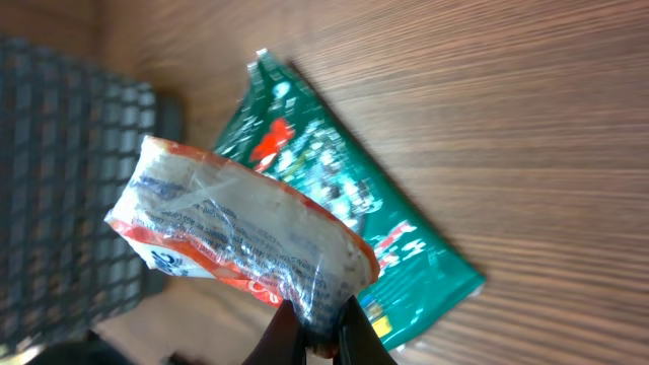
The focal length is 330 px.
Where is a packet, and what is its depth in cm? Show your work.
Pixel: (213, 221)
Opposite edges: (128, 183), (357, 292)
Size in the image = √((357 - 128)² + (292 - 183)²) = 254 px
Actual size ≈ 6.8 cm
Distance = focal length · actual size / size in the image = 330 · 6.8 / 254 = 8.8 cm
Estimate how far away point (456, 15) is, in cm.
24.4
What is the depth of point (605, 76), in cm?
19.0
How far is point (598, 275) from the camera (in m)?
0.190
